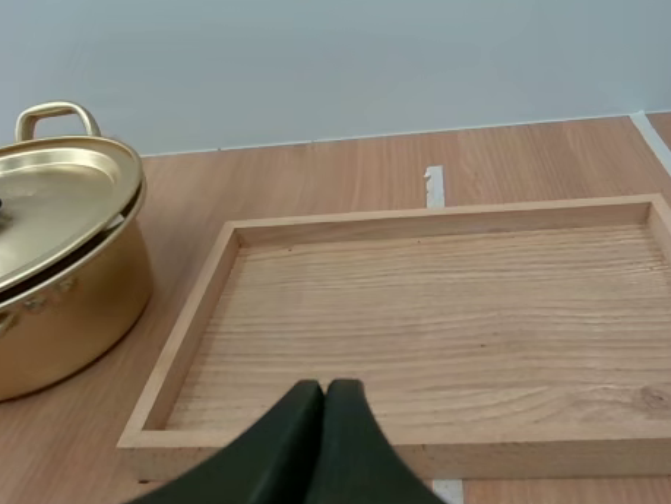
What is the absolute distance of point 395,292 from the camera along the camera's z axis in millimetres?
303

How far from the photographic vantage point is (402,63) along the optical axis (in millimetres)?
430

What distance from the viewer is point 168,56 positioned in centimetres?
45.0

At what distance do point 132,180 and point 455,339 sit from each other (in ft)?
0.62

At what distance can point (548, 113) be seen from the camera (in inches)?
17.30

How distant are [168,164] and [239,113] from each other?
7.6 cm

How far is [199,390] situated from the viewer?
27.4 centimetres

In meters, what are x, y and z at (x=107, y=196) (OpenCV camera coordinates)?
(-0.120, -0.030, 0.313)

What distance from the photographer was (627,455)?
201 mm

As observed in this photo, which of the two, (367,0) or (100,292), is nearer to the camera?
(100,292)

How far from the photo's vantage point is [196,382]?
0.28 m

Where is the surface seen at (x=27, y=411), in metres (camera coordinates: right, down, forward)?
(-0.152, 0.079, 0.295)

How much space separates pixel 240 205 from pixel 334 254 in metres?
0.11

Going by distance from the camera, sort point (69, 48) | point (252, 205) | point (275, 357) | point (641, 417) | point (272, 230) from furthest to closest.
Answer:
point (69, 48) > point (252, 205) > point (272, 230) > point (275, 357) > point (641, 417)

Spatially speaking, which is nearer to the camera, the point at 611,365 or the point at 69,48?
the point at 611,365

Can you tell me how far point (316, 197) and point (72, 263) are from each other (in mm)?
181

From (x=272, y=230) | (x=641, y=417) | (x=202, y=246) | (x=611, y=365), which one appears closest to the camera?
(x=641, y=417)

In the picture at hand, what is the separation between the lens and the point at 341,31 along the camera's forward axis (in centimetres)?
42.0

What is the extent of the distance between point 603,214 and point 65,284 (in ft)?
0.92

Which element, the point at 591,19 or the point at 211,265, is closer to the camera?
the point at 211,265

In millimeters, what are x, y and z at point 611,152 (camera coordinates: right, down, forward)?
(200, -72, 391)

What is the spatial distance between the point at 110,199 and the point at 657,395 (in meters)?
0.28

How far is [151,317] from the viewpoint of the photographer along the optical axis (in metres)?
0.34
